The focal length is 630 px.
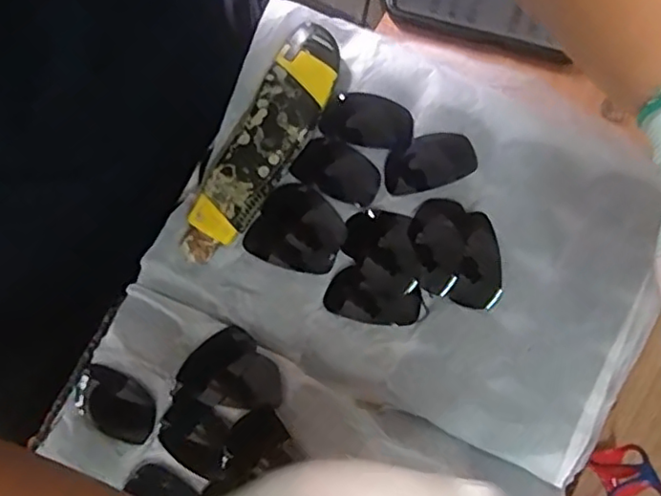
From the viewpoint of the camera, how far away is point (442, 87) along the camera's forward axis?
385mm

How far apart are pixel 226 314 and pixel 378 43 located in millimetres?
192

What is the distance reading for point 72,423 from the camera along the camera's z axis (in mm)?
370

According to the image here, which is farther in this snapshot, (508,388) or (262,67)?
(262,67)

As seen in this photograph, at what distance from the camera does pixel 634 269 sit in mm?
347

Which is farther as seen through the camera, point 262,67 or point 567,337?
point 262,67

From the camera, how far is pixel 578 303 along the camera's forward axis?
34.8 centimetres

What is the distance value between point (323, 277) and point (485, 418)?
0.12 metres

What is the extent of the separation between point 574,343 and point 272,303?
0.17 m

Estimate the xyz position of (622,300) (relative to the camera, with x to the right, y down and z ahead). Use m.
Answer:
(0.164, 0.030, 0.345)

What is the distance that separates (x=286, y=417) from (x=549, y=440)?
14.5cm

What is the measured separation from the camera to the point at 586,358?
341mm

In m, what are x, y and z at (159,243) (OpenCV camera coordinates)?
(-0.103, -0.003, 0.382)

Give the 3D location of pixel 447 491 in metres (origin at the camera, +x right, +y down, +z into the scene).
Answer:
(0.046, 0.095, 0.242)

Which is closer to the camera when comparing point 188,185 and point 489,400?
point 489,400

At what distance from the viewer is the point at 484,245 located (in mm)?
382

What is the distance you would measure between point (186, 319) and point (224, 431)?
0.07 metres

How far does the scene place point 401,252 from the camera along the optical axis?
38.7 cm

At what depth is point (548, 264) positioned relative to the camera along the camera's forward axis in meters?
0.36

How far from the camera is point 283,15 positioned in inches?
15.36

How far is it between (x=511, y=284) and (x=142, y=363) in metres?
0.22
